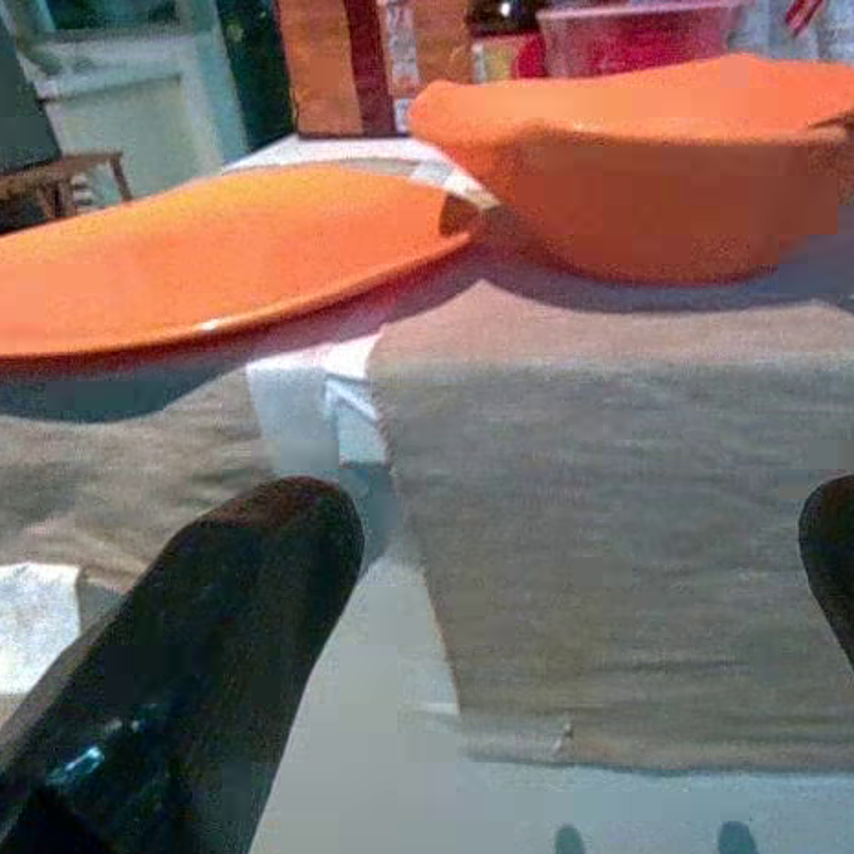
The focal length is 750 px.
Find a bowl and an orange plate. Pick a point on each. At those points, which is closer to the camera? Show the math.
Bowl: pixel (594, 41), depth ≈ 42.7 cm
Orange plate: pixel (231, 251), depth ≈ 32.2 cm
Comparison: 32.2 < 42.7
Closer to the camera: orange plate
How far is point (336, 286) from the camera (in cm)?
22.2
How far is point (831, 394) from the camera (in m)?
0.208
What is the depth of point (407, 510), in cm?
24.8
